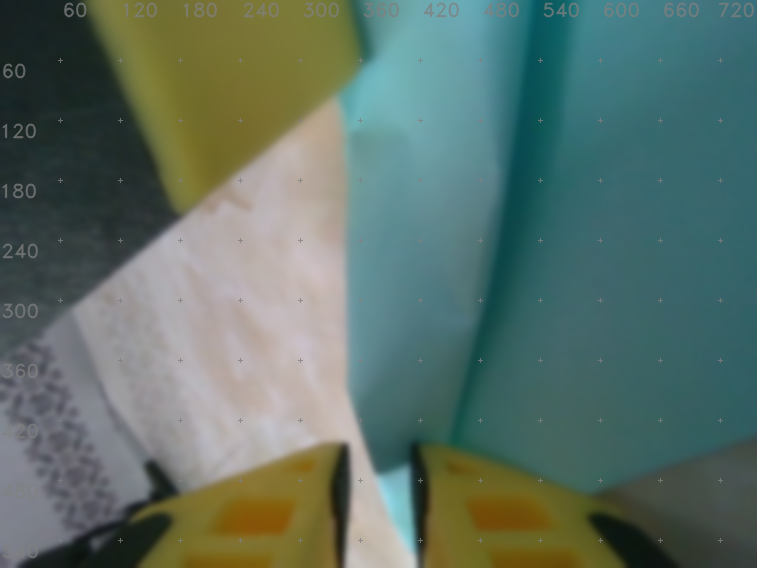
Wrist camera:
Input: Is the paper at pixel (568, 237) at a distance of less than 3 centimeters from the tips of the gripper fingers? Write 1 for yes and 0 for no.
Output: 0
